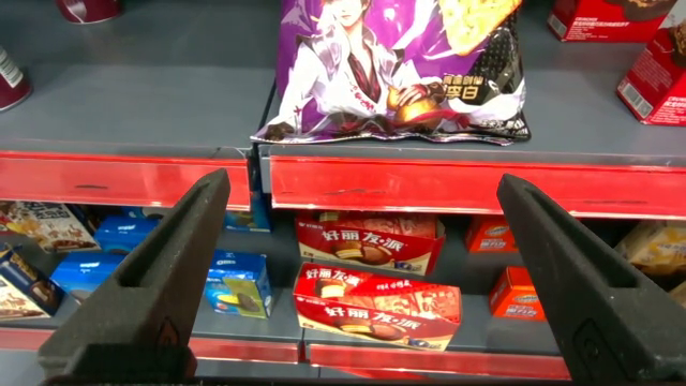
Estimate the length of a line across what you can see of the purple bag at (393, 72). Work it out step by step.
Physical size ≈ 15.6 cm
Edges: (277, 72), (521, 72)
Apparent size = 521 - 277 = 244 px
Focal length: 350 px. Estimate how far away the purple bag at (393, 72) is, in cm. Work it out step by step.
Depth = focal length * physical size / apparent size = 350 * 15.6 / 244 = 22.4 cm
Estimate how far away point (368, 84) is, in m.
0.210
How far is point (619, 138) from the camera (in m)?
0.252
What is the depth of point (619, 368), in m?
0.067
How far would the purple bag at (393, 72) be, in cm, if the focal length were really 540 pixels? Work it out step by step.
Depth = focal length * physical size / apparent size = 540 * 15.6 / 244 = 34.5 cm
